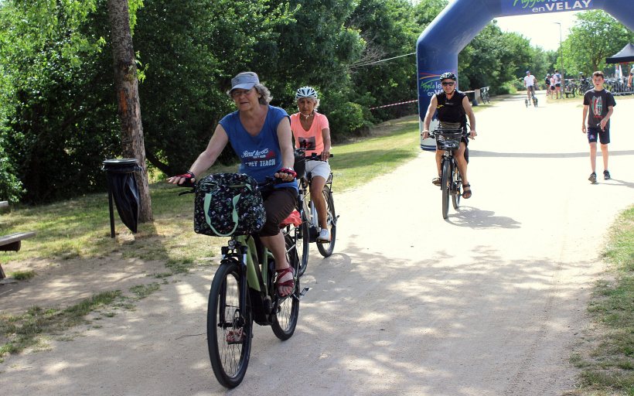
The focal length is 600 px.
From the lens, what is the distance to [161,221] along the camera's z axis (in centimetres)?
959

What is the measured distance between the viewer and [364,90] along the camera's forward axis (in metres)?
33.9

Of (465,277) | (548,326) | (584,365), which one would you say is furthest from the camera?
(465,277)

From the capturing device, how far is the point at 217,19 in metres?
18.2

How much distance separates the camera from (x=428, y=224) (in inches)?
318

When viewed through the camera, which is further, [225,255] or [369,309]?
[369,309]

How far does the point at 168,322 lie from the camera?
5008 millimetres

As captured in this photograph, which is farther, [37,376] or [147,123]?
[147,123]

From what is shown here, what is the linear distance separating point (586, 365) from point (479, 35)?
57966mm

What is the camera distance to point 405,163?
1473 centimetres

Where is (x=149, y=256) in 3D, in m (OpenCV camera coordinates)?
(-2.09, 0.73, 7.44)

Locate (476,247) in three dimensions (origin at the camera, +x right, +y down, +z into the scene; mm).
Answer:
(1824, 570, 6809)

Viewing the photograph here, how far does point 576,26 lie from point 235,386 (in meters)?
65.8

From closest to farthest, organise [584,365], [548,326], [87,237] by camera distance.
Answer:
[584,365]
[548,326]
[87,237]

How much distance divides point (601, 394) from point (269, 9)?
63.0 feet

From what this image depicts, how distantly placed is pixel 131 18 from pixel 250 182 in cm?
851

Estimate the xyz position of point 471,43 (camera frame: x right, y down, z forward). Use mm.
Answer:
(14300, -14300, 55250)

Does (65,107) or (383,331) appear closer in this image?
(383,331)

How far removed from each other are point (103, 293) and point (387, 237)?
3477 millimetres

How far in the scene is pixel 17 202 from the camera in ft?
49.8

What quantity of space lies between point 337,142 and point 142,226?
740 inches

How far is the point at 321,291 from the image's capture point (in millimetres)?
5590

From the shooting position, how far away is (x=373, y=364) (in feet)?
12.9
